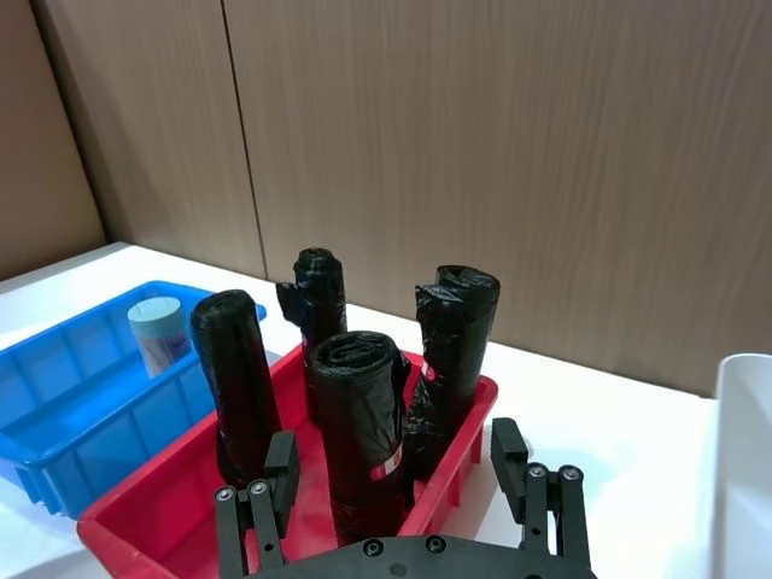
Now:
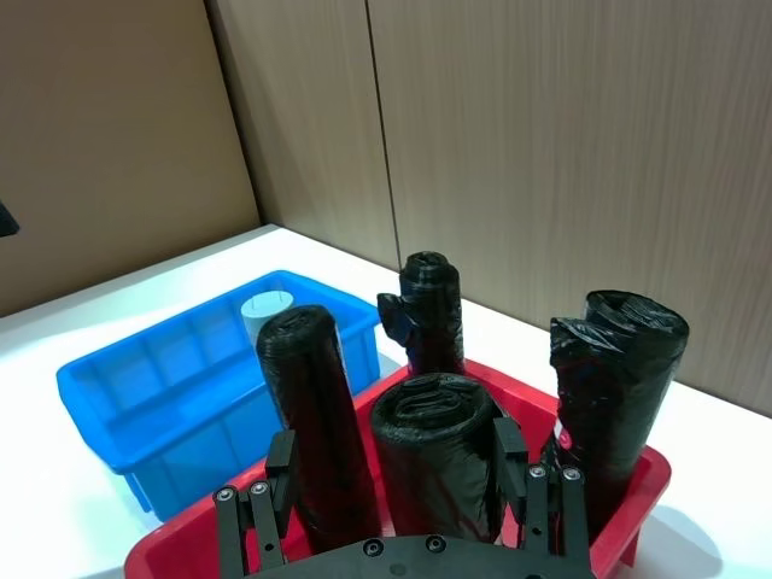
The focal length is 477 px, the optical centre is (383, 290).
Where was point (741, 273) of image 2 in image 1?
[529, 257]
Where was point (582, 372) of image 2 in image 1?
[438, 321]
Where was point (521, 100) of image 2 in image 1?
[370, 130]
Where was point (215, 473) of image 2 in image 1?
[123, 464]
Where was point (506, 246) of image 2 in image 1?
[363, 249]
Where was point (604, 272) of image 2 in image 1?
[441, 264]
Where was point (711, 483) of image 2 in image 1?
[523, 404]
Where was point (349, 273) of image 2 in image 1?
[216, 283]
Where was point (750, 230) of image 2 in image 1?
[532, 227]
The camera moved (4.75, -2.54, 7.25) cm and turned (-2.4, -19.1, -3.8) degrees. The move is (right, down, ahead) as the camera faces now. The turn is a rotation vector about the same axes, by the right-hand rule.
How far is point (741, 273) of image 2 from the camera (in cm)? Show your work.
Same point in image 1: (529, 257)
Lens distortion: small
Corrected for the turn = (529, 257) rotated by (2.4, 19.1, 3.8) degrees = (735, 246)
Disparity in y = 246 - 273 = -27 px
Pixels from centre = 246 - 290 = -44 px
Depth = (focal length · move down - pixels from centre · move ahead) / disparity = (477 · (-2.54) - (-44) · 7.25) / (-27) = (-1211.58 - (-319)) / (-27) = -892.58 / (-27) = 33.1 cm
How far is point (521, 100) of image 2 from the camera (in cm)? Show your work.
Same point in image 1: (370, 130)
Lens distortion: small
Corrected for the turn = (370, 130) rotated by (2.4, 19.1, 3.8) degrees = (547, 103)
Disparity in x = 547 - 521 = 26 px
Pixels from centre = 547 - 383 = 164 px
Depth = (focal length · move right - pixels from centre · move ahead) / disparity = (477 · 4.75 - 164 · 7.25) / 26 = (2265.75 - 1189) / 26 = 1076.75 / 26 = 41.4 cm
